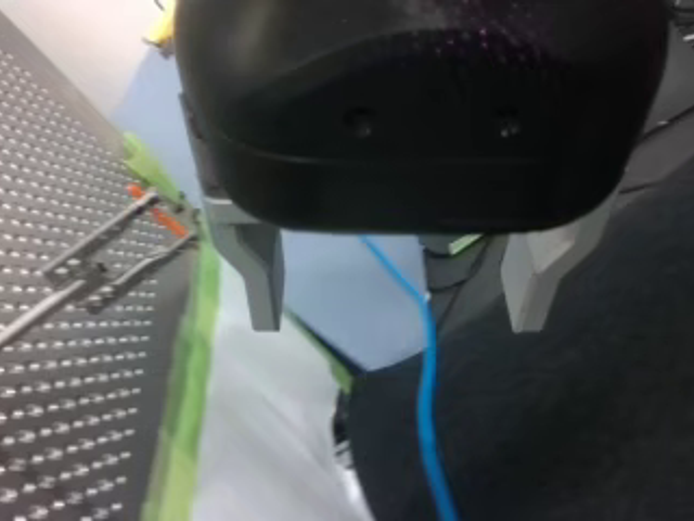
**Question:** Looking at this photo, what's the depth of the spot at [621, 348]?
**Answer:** Seen from the camera, the spot at [621, 348] lies at a depth of 0.734 meters.

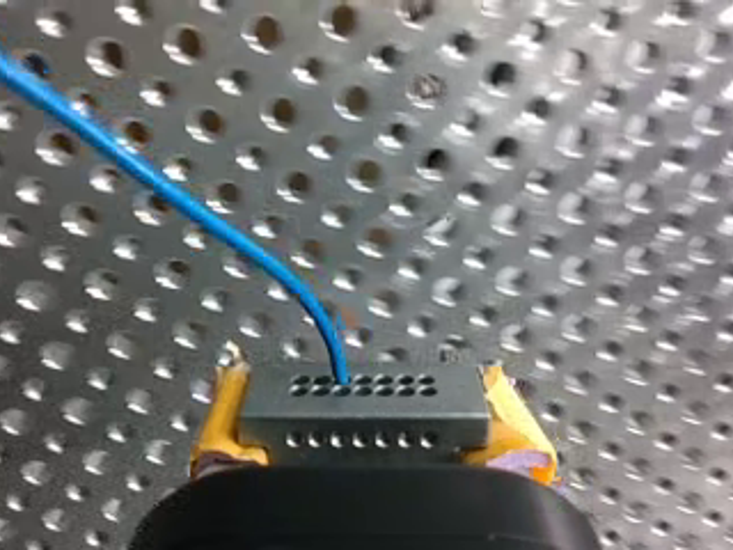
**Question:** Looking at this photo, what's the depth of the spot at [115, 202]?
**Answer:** Seen from the camera, the spot at [115, 202] lies at a depth of 0.191 meters.

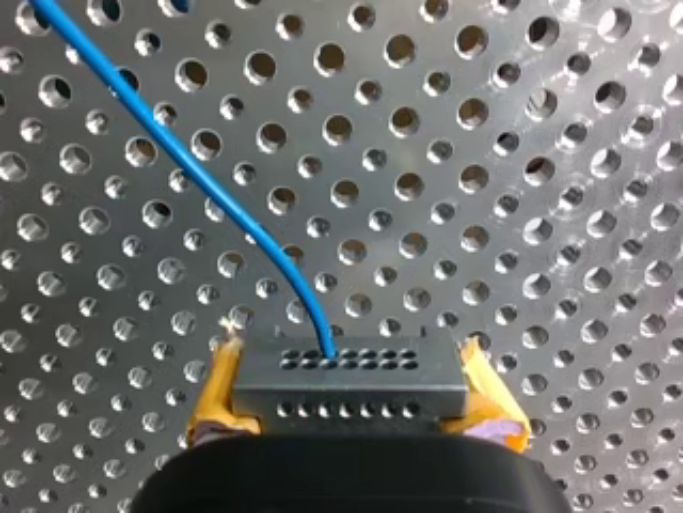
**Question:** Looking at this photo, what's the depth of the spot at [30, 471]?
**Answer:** Seen from the camera, the spot at [30, 471] lies at a depth of 0.247 meters.

